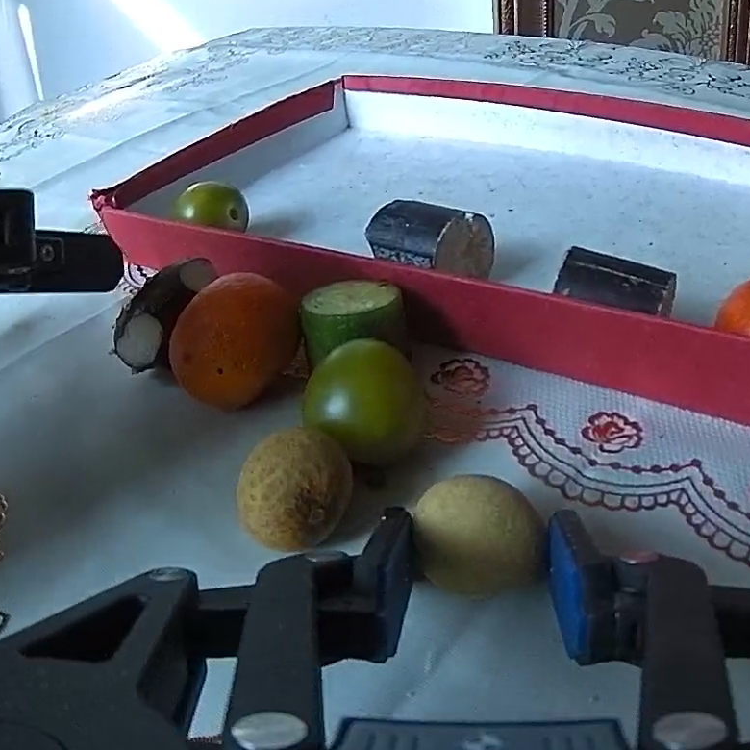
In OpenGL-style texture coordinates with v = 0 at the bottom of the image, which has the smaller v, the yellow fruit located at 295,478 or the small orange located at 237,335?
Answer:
the yellow fruit
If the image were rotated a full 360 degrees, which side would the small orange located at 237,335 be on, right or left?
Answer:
left
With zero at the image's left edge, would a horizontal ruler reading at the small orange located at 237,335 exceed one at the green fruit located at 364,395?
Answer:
no
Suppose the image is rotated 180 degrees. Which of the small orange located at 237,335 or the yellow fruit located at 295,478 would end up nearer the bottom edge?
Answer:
the small orange
